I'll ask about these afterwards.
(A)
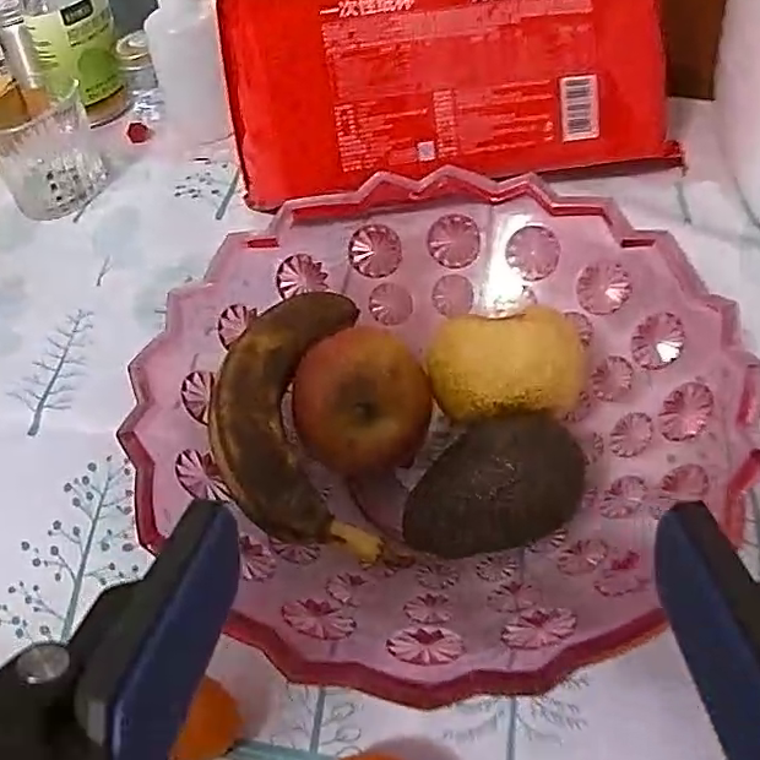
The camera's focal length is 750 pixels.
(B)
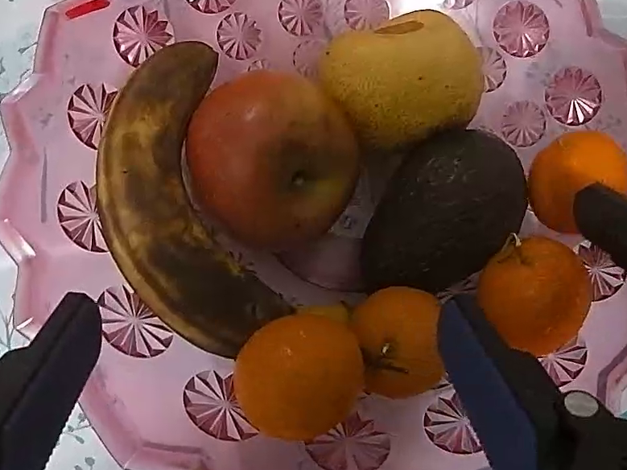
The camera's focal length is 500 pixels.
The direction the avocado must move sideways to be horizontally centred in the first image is left.
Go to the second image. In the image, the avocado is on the right.
